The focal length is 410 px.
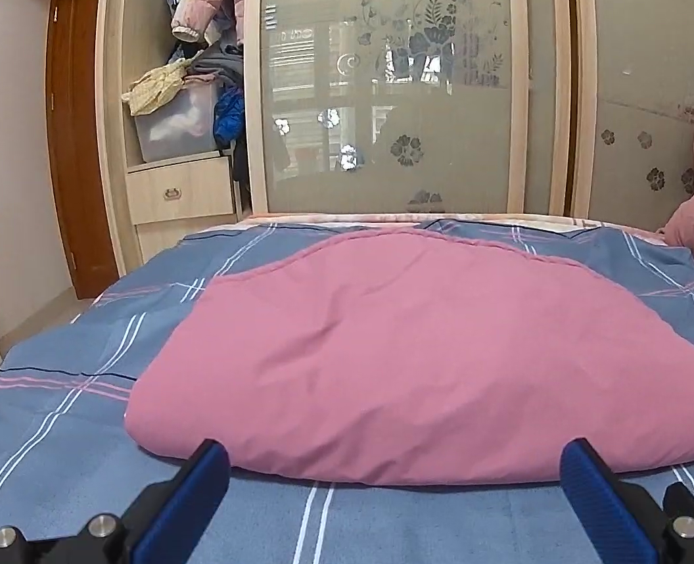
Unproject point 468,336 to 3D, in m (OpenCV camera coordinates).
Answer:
(0.100, 0.044, 0.322)

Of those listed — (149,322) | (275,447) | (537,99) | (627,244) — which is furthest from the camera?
(537,99)

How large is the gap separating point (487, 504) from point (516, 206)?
1.07m

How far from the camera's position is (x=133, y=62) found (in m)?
1.24

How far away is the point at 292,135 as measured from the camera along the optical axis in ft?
3.82

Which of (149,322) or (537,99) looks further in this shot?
(537,99)

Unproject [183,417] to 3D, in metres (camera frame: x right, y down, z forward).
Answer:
(-0.129, 0.100, 0.283)

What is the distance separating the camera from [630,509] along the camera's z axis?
64 mm

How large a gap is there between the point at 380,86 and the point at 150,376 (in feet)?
3.40

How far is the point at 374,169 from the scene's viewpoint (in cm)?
118.1

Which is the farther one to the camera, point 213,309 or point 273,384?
point 213,309

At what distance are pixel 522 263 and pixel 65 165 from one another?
2.33 metres

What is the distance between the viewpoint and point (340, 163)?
3.886ft

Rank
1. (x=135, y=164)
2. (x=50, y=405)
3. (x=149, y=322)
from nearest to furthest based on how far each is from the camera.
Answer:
(x=50, y=405)
(x=149, y=322)
(x=135, y=164)

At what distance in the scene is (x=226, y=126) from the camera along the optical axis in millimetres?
1187

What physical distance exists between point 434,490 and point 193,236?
3.251ft

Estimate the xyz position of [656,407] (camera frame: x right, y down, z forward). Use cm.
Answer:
(25.7, 9.9, 25.3)

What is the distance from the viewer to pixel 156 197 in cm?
134.0

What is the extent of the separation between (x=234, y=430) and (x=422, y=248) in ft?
0.94

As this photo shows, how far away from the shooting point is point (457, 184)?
1.16m

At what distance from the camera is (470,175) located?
3.760 feet

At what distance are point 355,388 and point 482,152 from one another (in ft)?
3.35

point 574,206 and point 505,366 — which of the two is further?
point 574,206
